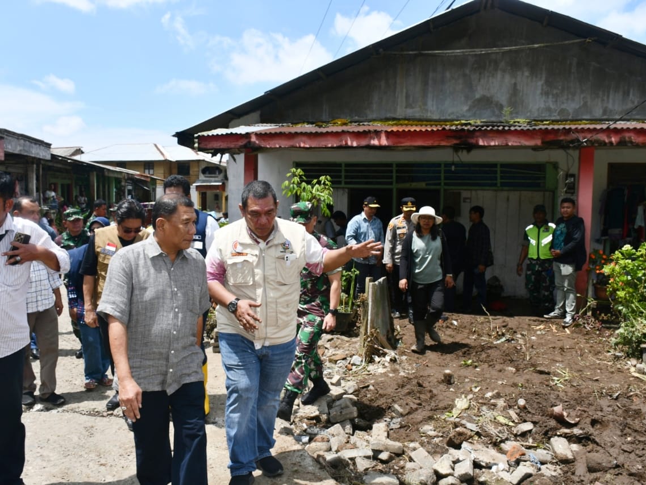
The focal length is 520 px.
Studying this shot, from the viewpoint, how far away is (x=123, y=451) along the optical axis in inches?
150

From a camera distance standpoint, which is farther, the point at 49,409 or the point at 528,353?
the point at 528,353

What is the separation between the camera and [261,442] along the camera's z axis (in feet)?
11.1

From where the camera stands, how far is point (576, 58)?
10456mm

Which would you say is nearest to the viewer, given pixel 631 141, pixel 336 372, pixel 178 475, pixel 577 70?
pixel 178 475

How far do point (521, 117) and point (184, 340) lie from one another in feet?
31.7

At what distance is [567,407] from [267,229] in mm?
3377

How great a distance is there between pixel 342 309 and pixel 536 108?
637 centimetres

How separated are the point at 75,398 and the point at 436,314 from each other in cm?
405

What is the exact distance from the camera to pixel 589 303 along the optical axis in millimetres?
7407

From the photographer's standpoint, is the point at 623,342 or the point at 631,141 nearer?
the point at 623,342

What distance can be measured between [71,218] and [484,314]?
20.3 ft

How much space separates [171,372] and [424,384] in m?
3.35

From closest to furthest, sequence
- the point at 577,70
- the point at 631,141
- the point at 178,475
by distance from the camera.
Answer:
the point at 178,475
the point at 631,141
the point at 577,70

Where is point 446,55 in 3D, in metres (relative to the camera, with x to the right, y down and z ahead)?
(2.50, -3.79, 10.72)

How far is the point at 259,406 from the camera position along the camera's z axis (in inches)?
130

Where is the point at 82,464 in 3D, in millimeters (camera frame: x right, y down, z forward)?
(-1670, 1536, 3593)

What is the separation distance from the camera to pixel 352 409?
4544 millimetres

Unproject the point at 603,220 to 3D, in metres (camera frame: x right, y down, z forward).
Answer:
(4.92, -0.38, 9.38)

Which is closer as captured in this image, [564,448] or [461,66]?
[564,448]

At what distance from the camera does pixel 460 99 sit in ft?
35.2

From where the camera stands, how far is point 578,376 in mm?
5581

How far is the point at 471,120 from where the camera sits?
10.6 m
